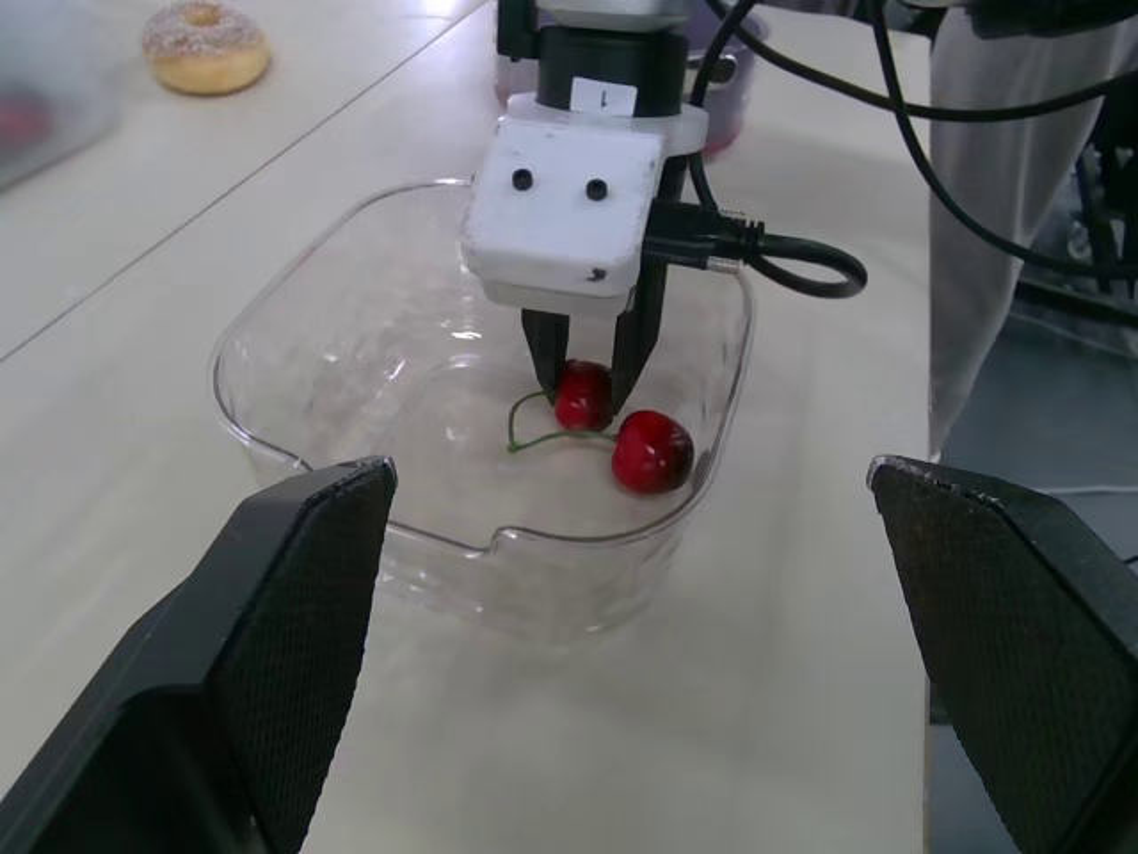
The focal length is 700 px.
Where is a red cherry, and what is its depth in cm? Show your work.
Position in the image: (653, 454)
Edges: (652, 411), (652, 493)
Span in the image = 493 - 411 = 82 px
True span ≈ 3.0 cm
Depth = focal length × true span / span in the image = 700 × 3.0 / 82 = 25.6 cm
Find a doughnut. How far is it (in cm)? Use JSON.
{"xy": [203, 48], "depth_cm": 44.8}
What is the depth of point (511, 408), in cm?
29.1
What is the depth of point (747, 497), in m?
0.270
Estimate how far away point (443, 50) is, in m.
0.540
